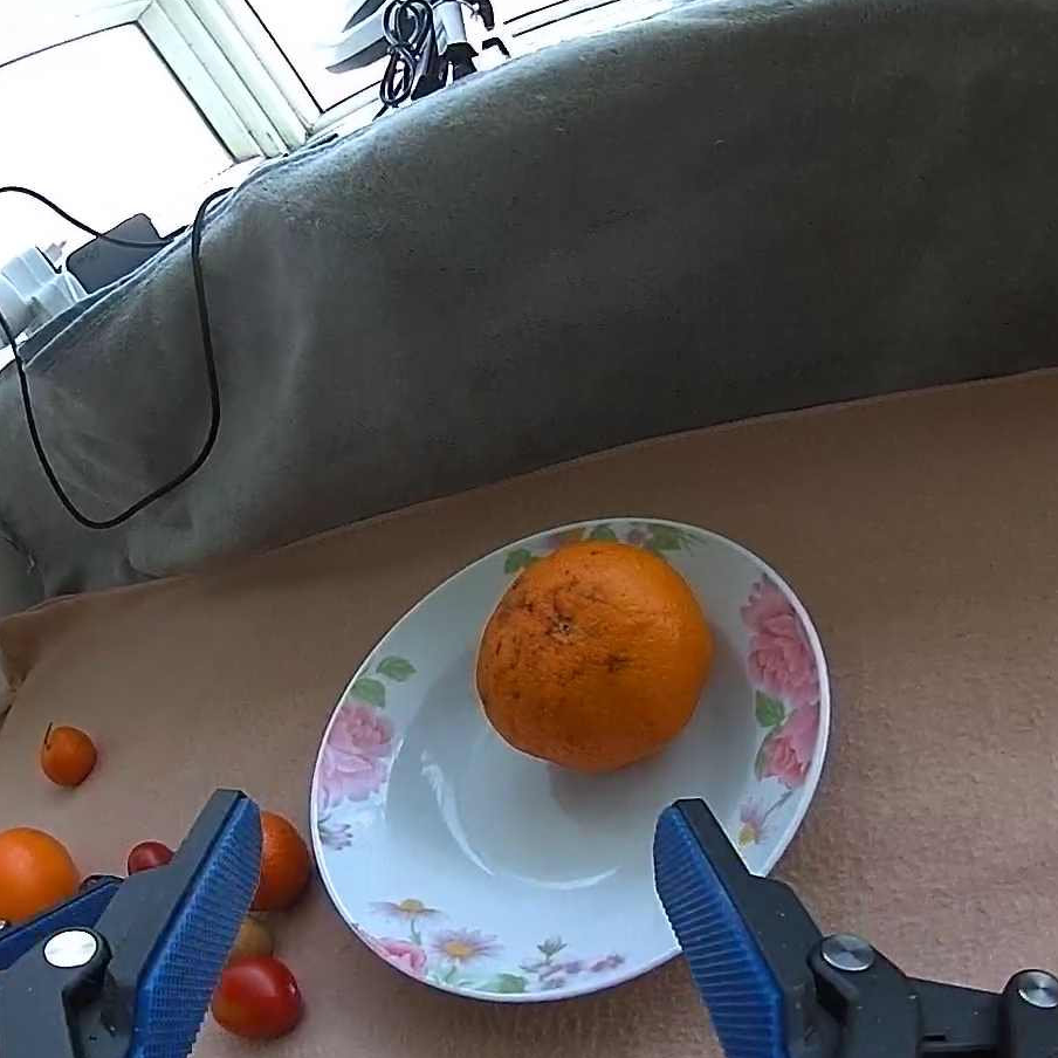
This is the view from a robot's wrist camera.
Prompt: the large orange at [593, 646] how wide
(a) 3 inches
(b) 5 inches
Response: (a) 3 inches

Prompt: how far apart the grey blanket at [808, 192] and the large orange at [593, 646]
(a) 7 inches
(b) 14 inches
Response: (a) 7 inches

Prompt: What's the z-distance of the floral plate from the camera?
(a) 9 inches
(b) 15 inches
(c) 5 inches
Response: (a) 9 inches

